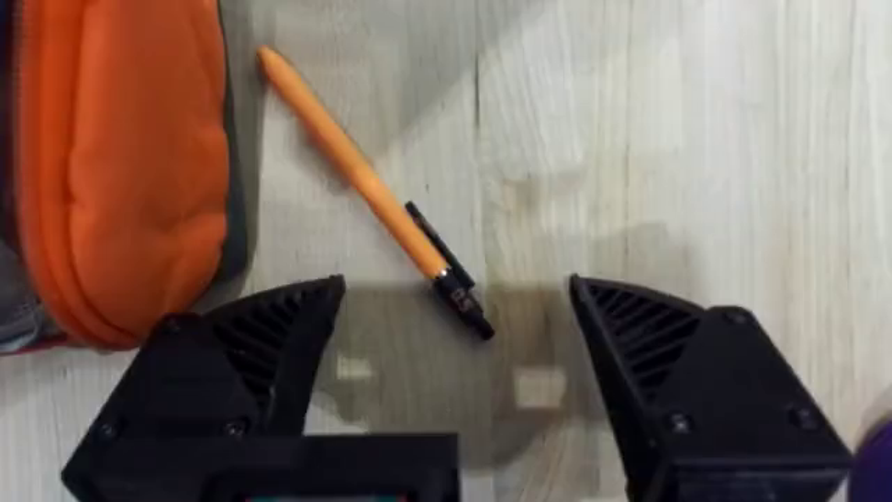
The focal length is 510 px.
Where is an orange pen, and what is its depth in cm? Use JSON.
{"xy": [407, 225], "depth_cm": 20.3}
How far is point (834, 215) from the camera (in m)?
0.233
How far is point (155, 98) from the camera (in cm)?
15.8
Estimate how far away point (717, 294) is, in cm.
22.6
